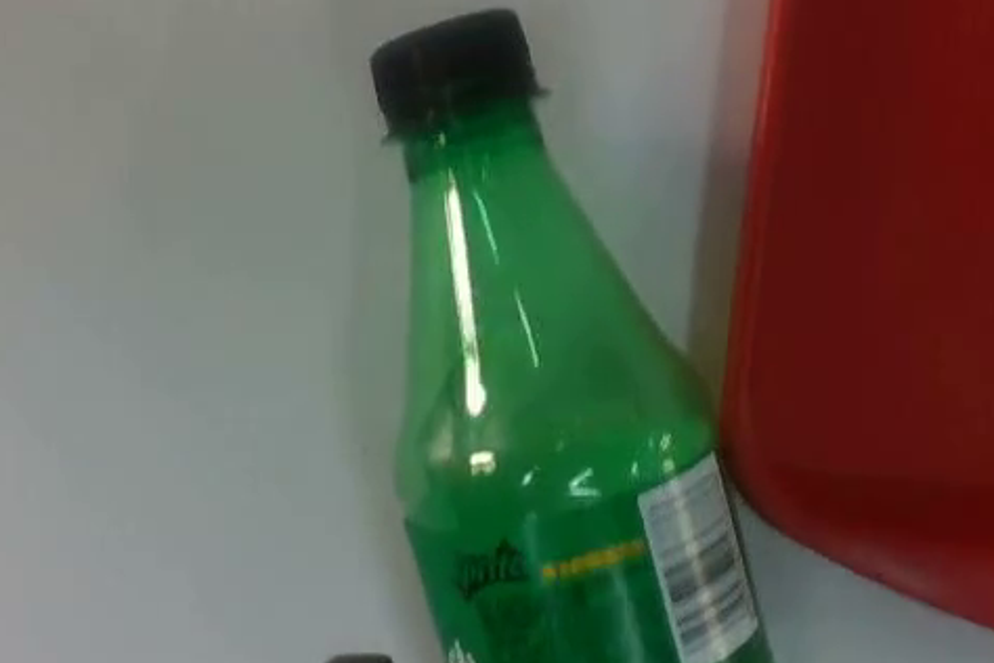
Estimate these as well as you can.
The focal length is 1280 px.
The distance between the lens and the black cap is nine inches.
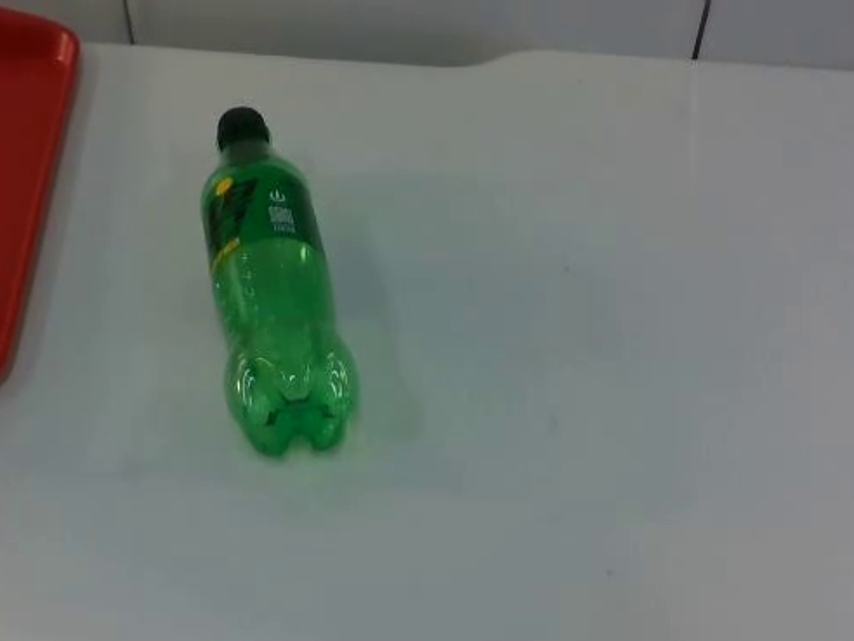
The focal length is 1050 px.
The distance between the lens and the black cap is twenty-four inches.
